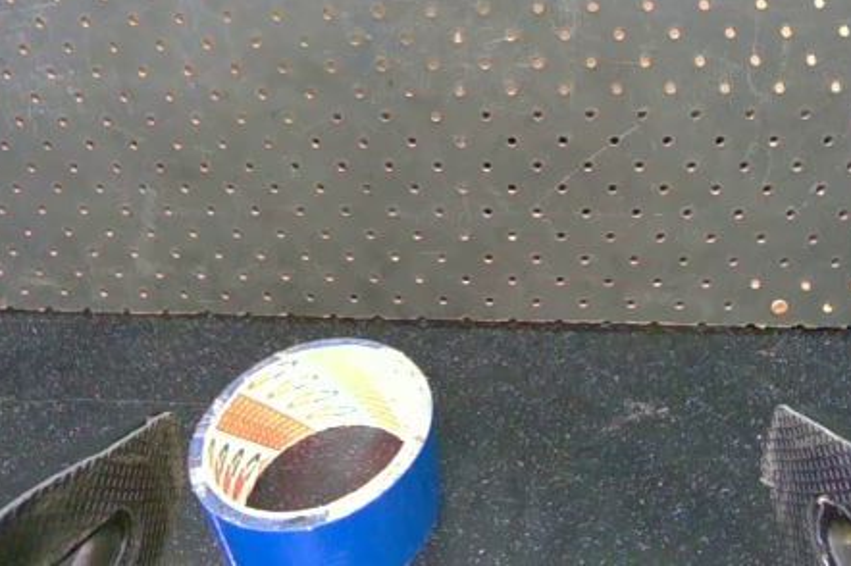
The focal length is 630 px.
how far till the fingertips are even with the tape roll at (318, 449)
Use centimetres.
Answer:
About 13.2 centimetres.
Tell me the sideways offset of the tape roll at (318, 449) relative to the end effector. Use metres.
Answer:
Left 0.074 metres.
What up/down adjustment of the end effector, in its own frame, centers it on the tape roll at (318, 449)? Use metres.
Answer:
Down 0.154 metres.
